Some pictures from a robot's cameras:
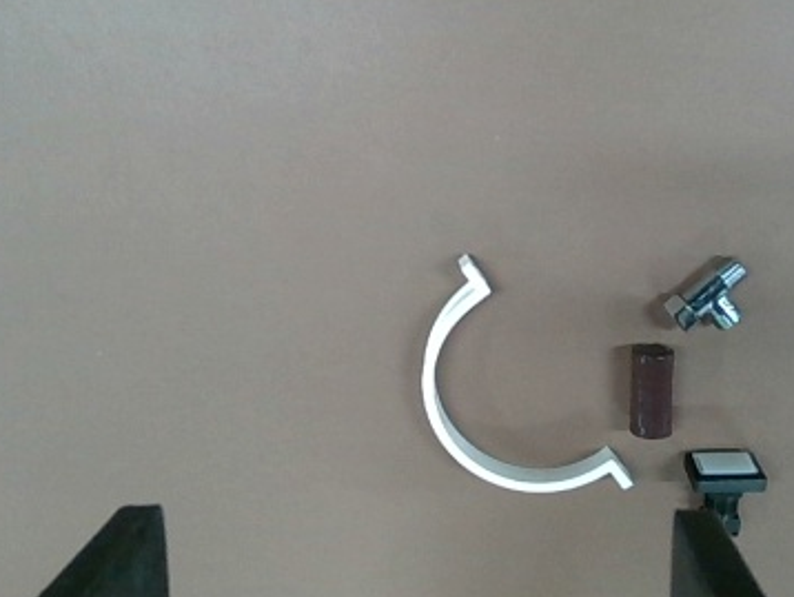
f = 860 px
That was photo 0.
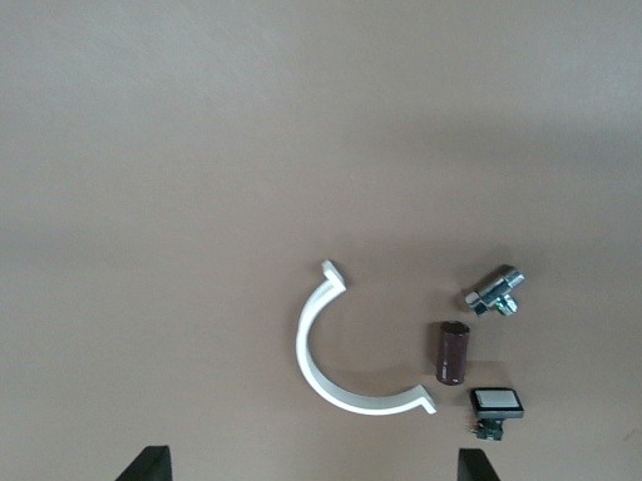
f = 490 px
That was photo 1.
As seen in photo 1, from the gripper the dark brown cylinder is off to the right.
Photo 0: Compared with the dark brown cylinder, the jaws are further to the left in the image.
